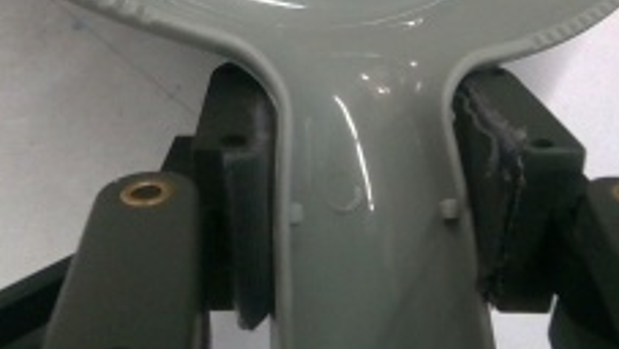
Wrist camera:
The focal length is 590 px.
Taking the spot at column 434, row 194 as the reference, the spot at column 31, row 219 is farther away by 4.4 centimetres.
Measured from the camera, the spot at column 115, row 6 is 8.5 centimetres away.
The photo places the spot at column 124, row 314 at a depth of 5.8 centimetres.
